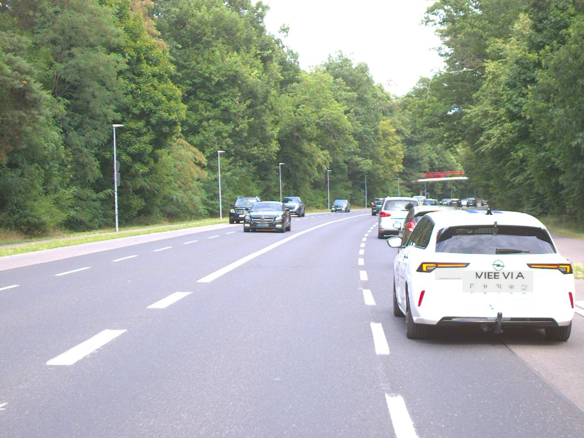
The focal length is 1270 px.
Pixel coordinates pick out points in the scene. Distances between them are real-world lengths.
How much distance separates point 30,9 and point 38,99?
360 centimetres

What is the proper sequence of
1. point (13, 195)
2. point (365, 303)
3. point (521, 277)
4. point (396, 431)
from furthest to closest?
point (13, 195) > point (365, 303) > point (521, 277) > point (396, 431)

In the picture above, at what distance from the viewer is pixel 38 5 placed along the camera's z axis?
5102cm

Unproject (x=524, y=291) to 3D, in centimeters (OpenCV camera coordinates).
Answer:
(230, 71, 1262)

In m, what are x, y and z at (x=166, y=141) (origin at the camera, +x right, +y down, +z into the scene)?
(-7.48, -4.61, 75.97)

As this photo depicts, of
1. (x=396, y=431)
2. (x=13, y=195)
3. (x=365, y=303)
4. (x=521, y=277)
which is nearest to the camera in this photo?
(x=396, y=431)

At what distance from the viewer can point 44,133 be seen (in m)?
50.8

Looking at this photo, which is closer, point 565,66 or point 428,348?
point 428,348

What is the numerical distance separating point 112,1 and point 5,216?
887 inches

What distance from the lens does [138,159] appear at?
71.5 metres

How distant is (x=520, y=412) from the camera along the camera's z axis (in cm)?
942

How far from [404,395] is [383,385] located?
1.93ft

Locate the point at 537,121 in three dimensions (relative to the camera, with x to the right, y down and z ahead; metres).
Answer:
(11.53, -4.53, 59.91)

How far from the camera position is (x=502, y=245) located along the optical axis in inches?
501

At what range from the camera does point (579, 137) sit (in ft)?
170

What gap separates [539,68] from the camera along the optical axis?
202ft

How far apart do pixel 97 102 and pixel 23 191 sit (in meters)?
12.4

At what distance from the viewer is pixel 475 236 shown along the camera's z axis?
12679 millimetres

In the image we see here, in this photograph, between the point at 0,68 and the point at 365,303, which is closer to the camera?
the point at 365,303

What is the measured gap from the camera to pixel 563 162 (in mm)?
57326

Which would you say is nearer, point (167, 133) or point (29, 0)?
point (29, 0)

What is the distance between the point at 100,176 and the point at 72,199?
4.89 meters

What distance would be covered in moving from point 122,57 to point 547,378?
5455cm
